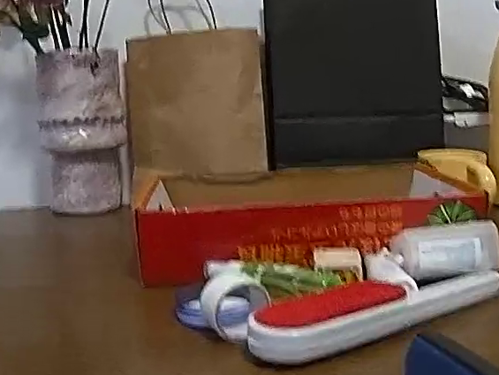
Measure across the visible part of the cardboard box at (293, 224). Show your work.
True span: about 26.7 cm
Opposite edges: (135, 230), (428, 220)
Span in the image = sqrt((428 - 135)^2 + (230 - 220)^2) = 293 px
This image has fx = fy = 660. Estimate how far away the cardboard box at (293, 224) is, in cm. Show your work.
Distance = focal length * true span / span in the image = 660 * 26.7 / 293 = 60.1 cm
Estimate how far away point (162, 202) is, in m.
0.735
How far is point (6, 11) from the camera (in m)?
0.910
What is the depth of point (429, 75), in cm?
92.1
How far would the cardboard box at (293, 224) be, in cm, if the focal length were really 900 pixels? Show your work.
Distance = focal length * true span / span in the image = 900 * 26.7 / 293 = 82.0 cm
